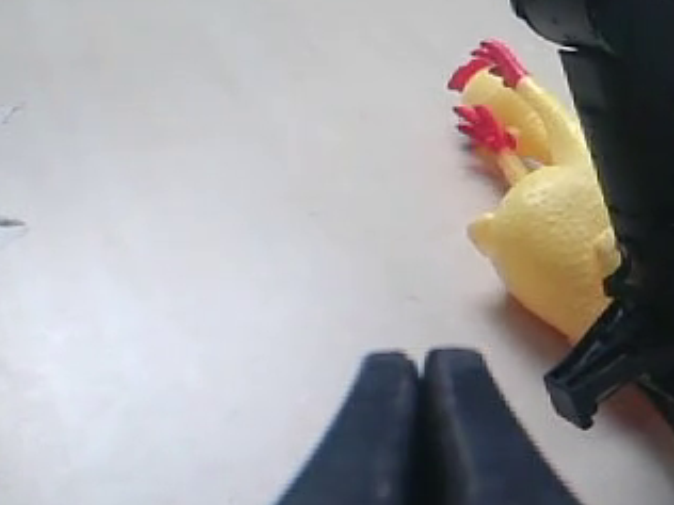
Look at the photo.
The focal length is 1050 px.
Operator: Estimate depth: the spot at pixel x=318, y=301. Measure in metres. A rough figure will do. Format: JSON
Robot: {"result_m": 0.55}
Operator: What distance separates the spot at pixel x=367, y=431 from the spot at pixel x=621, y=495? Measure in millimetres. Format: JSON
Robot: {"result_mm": 411}
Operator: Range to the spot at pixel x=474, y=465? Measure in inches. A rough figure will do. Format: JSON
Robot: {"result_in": 4}
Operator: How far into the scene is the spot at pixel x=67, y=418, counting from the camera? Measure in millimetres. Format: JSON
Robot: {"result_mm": 477}
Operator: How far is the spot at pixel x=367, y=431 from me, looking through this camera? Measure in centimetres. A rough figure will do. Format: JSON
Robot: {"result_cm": 10}
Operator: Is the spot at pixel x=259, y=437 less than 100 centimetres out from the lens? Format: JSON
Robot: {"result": true}
